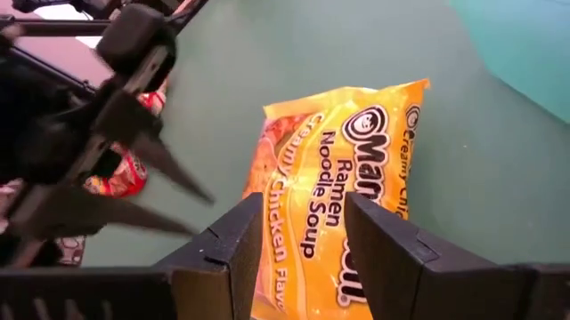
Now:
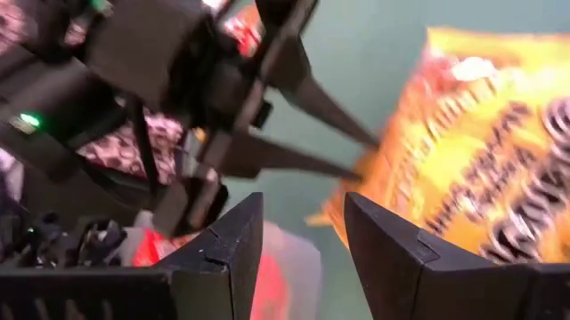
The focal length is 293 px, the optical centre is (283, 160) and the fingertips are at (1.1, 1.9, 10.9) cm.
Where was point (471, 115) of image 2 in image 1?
[301, 146]
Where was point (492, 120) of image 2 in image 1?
[315, 145]
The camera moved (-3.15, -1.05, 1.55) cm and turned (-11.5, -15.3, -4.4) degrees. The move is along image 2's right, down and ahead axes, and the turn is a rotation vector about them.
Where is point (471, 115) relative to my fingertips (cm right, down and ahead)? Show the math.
In image 1: (301, 146)
Lens distortion: small
With the camera's turn undone = (301, 146) rotated by (11.5, 15.3, 4.4) degrees = (388, 88)
Disparity in x = 388 − 471 = -83 px
Pixels from centre = 388 − 283 = 105 px
Depth = (focal length × move right − pixels from centre × move ahead) ÷ disparity = (293 × (-3.15) − 105 × 1.55) ÷ (-83) = (-922.95 − 162.75) ÷ (-83) = -1085.7 ÷ (-83) = 13.1 cm
Right of the camera = (x − centre x) × depth ÷ focal length = (471 − 283) × 13.1 ÷ 293 = 8.4 cm
Down from the camera = (y − centre y) × depth ÷ focal length = (115 − 160) × 13.1 ÷ 293 = -2.0 cm
Offset = (right, down, depth) − fingertips = (8.4, -2.0, 13.1) − (1.1, 1.9, 10.9) = (7.3, -3.9, 2.2) cm
Would the fingertips close on that exact spot? no
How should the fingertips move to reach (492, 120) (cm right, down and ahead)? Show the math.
In image 1: (315, 145)
Lens distortion: small
With the camera's turn undone = (315, 145) rotated by (11.5, 15.3, 4.4) degrees = (405, 87)
Disparity in x = 405 − 492 = -87 px
Pixels from centre = 405 − 283 = 122 px
Depth = (focal length × move right − pixels from centre × move ahead) ÷ disparity = (293 × (-3.15) − 122 × 1.55) ÷ (-87) = (-922.95 − 189.1) ÷ (-87) = -1112.05 ÷ (-87) = 12.8 cm
Right of the camera ≈ 9.3 cm
Down from the camera ≈ -1.8 cm
Offset = (right, down, depth) − fingertips = (9.3, -1.8, 12.8) − (1.1, 1.9, 10.9) = (8.2, -3.7, 1.9) cm
Would the fingertips close on that exact spot? no
